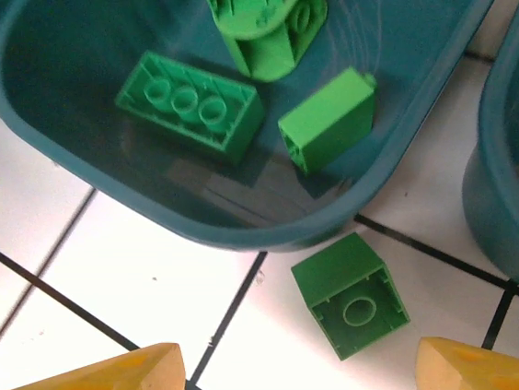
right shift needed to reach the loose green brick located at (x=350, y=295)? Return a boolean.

true

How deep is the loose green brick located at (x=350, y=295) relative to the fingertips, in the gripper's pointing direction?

4 centimeters ahead.

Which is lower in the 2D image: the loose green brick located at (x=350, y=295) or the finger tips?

The finger tips are lower in the 2D image.

